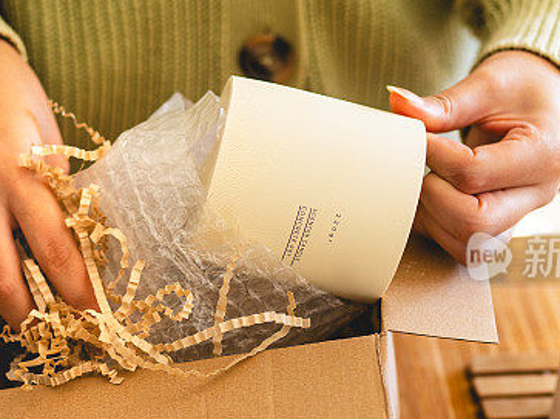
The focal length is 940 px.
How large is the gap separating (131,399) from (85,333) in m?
0.05

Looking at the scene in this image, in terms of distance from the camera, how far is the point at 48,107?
0.64 metres

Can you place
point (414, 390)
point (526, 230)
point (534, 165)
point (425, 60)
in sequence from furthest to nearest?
point (526, 230), point (425, 60), point (414, 390), point (534, 165)

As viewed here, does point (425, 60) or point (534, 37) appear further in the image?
point (425, 60)

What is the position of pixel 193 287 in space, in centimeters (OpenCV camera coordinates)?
(-5, 4, 54)

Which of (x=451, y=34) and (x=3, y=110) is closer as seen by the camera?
(x=3, y=110)

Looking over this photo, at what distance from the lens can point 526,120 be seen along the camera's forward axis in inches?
24.5

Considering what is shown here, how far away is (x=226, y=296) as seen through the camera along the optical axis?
524 millimetres

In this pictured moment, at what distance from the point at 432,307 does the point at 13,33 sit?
37 centimetres

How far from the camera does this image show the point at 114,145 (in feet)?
1.83

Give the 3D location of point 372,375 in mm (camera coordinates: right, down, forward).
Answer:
(46, 83, 476)

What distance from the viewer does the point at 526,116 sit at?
2.05ft

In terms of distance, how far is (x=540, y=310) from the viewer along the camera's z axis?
2.61 ft

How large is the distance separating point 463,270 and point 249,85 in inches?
7.0

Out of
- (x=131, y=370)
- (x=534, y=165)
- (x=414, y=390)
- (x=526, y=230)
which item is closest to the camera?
(x=131, y=370)

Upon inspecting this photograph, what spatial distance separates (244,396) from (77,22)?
43 centimetres

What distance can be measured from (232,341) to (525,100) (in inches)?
9.9

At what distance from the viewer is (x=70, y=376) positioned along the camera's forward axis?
0.51 meters

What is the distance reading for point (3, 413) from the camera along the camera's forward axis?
0.49m

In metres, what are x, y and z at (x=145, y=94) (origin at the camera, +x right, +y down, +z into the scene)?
(-0.12, -0.10, 0.83)

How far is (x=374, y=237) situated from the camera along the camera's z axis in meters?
0.52

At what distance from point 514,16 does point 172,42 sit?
0.90 ft

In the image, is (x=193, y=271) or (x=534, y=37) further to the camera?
(x=534, y=37)
